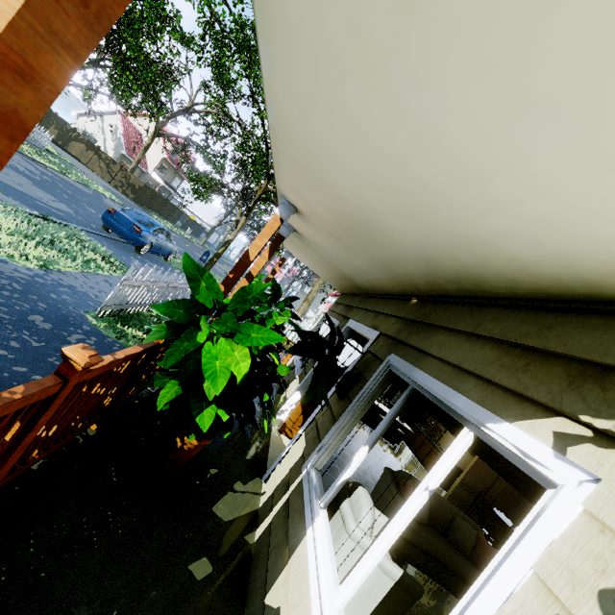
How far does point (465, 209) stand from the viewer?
146 cm

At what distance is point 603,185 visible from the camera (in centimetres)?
92

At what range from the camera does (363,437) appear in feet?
28.5

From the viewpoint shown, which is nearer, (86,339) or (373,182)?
(373,182)

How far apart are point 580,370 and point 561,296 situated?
0.45 m

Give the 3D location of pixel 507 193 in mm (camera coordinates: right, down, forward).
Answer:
(781, -444, 1198)

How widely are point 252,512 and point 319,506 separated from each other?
3.73ft

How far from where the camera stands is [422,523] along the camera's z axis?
14.5ft

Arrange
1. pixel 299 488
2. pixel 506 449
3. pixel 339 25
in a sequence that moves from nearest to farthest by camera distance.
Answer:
pixel 339 25
pixel 506 449
pixel 299 488

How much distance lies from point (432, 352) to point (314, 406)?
3.31 metres

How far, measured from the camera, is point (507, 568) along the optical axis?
3.34 feet

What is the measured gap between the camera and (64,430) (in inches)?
81.5

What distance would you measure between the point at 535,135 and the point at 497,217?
0.48m

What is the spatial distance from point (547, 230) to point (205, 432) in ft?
8.20

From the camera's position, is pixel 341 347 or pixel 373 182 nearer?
pixel 373 182

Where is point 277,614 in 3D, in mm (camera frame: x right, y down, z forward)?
(-183, 1859, 1862)

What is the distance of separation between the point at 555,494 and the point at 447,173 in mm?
1276

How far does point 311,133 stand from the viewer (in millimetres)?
1824

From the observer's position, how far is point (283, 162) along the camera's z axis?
8.46 ft

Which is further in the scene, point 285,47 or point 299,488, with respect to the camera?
point 299,488

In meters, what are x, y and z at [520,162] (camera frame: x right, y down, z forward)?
(0.72, -0.49, 1.04)

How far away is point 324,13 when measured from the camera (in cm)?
105

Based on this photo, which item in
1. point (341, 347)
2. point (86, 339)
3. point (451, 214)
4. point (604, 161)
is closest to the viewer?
point (604, 161)
